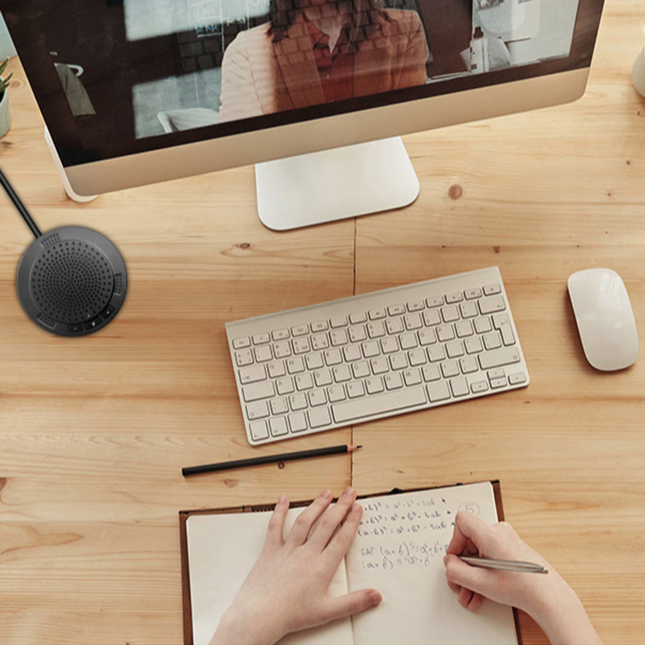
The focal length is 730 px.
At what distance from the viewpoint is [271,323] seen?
32.7 inches

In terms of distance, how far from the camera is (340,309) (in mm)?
836

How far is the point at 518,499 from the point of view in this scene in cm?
78

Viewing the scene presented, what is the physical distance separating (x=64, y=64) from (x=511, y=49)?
43 cm

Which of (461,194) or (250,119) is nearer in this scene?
(250,119)

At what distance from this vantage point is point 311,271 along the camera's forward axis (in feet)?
2.86

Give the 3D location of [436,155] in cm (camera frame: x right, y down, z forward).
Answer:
(14, -21, 92)

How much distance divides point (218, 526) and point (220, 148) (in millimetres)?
392

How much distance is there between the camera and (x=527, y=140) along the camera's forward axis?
0.93m

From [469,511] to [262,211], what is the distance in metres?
0.42

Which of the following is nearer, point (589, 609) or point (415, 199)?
point (589, 609)

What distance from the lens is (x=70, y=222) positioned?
0.89m

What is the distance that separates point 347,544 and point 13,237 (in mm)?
536

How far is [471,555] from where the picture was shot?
75cm

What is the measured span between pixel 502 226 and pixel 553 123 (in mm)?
162

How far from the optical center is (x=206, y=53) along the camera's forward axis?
67 centimetres

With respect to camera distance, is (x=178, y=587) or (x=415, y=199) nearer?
(x=178, y=587)

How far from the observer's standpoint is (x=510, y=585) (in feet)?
2.36

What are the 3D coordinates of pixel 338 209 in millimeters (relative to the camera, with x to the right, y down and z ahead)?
(19, -135, 883)

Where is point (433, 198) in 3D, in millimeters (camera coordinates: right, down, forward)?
(137, -153, 904)

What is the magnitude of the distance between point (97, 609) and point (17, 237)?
0.44m
